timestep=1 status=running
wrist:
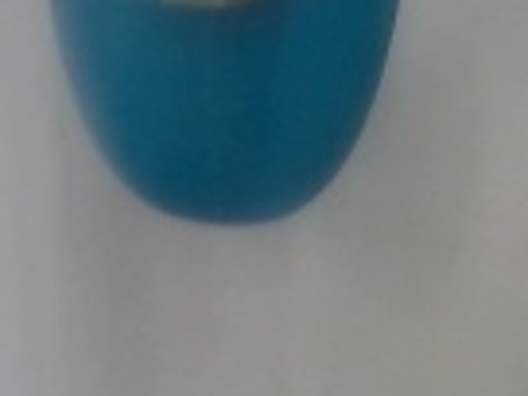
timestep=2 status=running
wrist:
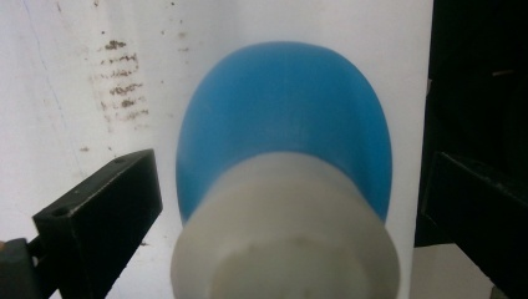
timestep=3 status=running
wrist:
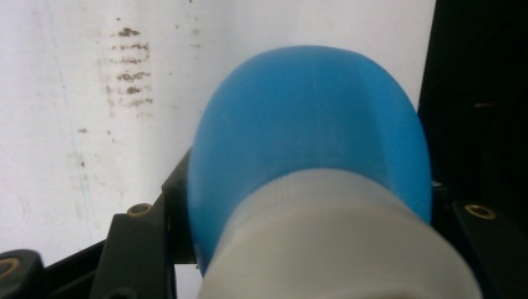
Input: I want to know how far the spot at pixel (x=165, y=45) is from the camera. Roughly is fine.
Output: 22 cm
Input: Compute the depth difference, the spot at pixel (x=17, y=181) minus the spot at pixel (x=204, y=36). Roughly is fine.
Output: 4 cm
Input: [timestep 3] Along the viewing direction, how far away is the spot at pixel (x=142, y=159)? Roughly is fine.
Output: 24 cm
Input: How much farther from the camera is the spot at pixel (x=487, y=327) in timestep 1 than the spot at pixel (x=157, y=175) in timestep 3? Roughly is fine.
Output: 4 cm
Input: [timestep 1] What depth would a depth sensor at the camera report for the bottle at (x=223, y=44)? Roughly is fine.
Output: 11 cm
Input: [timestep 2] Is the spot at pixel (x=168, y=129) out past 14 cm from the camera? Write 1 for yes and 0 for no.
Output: 1
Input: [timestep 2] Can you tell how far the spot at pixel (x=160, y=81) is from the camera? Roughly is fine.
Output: 22 cm
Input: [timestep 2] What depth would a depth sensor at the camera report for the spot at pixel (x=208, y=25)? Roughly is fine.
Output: 20 cm
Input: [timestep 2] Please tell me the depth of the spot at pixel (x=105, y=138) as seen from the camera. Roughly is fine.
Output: 23 cm
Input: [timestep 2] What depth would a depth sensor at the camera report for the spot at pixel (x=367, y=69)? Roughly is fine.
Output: 20 cm
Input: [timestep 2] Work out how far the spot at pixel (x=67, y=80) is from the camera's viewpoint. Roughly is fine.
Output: 22 cm
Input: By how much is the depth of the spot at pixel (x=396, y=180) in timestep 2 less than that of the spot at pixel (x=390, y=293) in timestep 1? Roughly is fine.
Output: 6 cm
